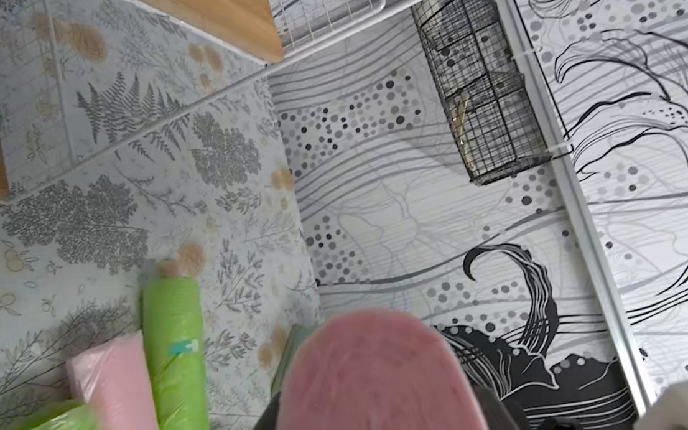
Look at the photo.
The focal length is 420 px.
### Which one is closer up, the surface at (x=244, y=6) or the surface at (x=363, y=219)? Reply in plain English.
The surface at (x=244, y=6) and the surface at (x=363, y=219) differ in depth, and the closer of them is the surface at (x=244, y=6).

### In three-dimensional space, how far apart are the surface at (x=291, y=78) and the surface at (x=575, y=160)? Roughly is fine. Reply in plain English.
Taking depth into account, the surface at (x=291, y=78) and the surface at (x=575, y=160) are 54 cm apart.

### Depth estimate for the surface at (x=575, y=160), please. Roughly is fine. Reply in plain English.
The distance between the lens and the surface at (x=575, y=160) is 64 cm.

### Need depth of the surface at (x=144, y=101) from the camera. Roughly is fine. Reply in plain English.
Relative to the camera, the surface at (x=144, y=101) sits at a depth of 50 cm.

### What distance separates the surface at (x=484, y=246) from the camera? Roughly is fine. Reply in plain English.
The distance between the lens and the surface at (x=484, y=246) is 71 cm.

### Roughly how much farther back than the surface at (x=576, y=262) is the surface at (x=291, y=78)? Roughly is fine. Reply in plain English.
Depth-wise, the surface at (x=291, y=78) exceeds the surface at (x=576, y=262) by 18 cm.

